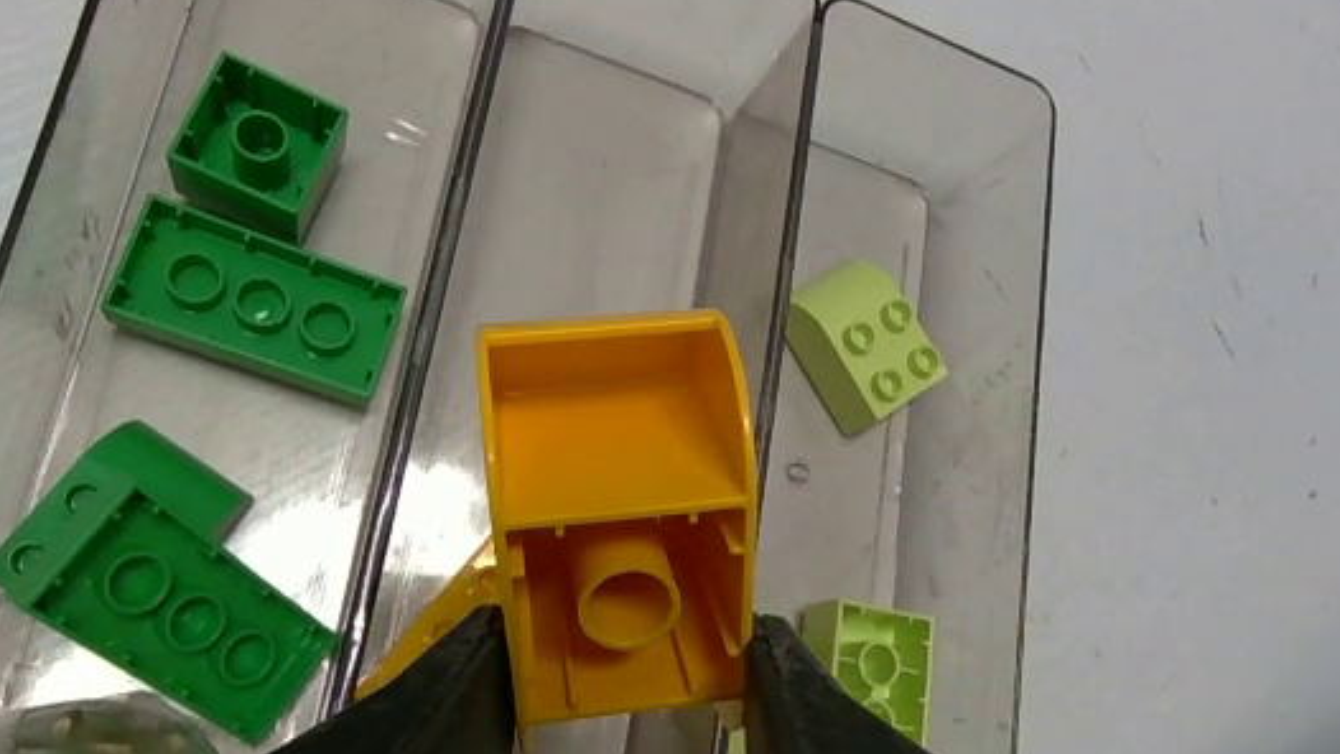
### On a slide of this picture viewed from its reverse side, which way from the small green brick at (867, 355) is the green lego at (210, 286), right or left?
right

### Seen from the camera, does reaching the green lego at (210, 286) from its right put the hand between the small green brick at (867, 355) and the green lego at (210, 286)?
yes

